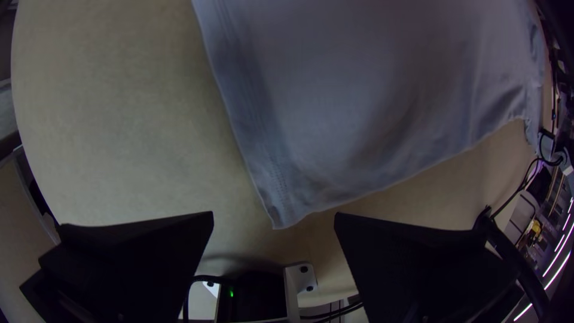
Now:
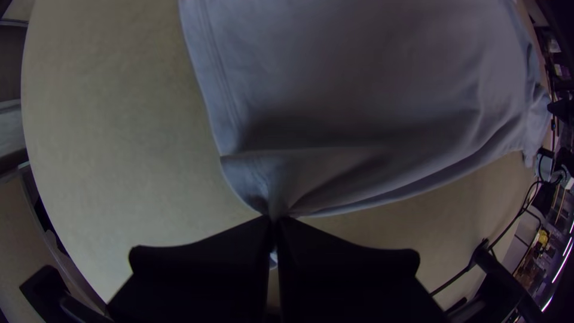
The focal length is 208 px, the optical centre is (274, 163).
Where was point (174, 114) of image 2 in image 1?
[166, 42]
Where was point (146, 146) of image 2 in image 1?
[135, 79]
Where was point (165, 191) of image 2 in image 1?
[153, 126]
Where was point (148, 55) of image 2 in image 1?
out of view
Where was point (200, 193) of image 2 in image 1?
[190, 125]
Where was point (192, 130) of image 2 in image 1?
[185, 56]
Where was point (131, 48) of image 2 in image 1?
out of view
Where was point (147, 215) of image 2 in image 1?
[134, 159]
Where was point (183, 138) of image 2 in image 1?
[175, 65]
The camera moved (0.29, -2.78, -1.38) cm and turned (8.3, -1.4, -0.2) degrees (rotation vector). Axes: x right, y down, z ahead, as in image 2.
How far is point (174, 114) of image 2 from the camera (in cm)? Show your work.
In image 1: (166, 42)
Lens distortion: too large to triangulate
Depth by eye ≈ 12.6 cm
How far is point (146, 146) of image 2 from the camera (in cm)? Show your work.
In image 1: (135, 79)
Lens distortion: too large to triangulate
Depth by eye ≈ 13.0 cm
